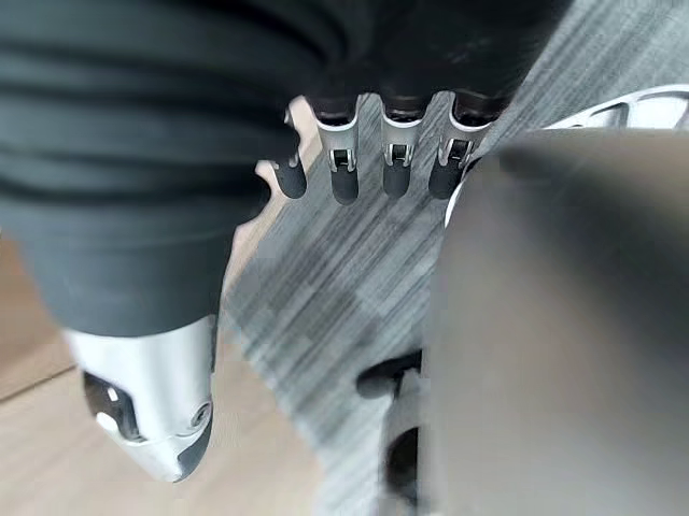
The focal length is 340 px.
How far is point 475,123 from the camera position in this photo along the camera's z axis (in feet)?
0.375

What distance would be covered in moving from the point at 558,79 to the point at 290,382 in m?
0.752

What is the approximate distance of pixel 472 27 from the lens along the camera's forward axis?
0.065 m

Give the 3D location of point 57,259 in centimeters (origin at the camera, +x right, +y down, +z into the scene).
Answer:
(-4.4, -0.2, 5.6)

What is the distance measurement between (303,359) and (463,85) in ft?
2.360

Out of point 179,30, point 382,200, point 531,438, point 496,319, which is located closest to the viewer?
point 179,30

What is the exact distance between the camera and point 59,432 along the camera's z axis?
0.382m

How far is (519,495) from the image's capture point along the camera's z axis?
0.095 m

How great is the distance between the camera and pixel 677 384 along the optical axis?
0.071 meters

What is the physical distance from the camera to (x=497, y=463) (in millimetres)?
105

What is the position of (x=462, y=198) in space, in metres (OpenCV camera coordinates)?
(0.070, -0.039, 0.176)

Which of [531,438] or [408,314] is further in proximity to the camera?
[408,314]

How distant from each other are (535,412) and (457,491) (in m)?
0.048

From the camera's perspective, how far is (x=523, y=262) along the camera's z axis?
0.386 ft

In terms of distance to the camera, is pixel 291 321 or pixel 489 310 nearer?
pixel 489 310

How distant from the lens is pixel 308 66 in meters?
0.060

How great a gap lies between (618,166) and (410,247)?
1.751ft

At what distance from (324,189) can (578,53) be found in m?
0.451

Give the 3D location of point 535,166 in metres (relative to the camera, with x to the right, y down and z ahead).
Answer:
(0.085, -0.044, 0.139)

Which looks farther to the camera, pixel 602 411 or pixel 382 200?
pixel 382 200

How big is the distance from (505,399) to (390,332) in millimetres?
594

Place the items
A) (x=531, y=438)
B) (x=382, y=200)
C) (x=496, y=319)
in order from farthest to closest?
(x=382, y=200) > (x=496, y=319) > (x=531, y=438)

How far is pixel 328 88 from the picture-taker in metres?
0.075
